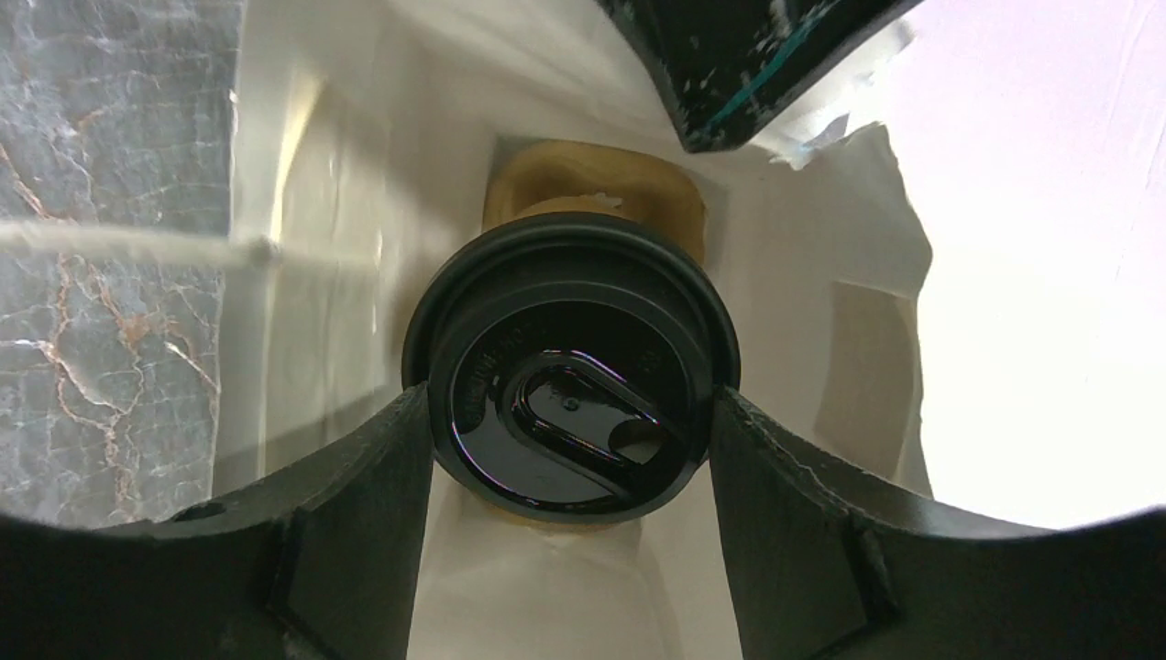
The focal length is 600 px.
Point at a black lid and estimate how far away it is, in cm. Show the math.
Position in the image: (572, 337)
Opposite edges: (500, 504), (638, 228)
Apparent size = sqrt((638 - 500)^2 + (504 - 228)^2) = 309 px
Real size: about 7.7 cm
Distance from the camera = focal length * real size / apparent size = 600 * 7.7 / 309 = 15.0 cm
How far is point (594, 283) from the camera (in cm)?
13.1
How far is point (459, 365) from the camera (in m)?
0.14
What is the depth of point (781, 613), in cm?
9.1
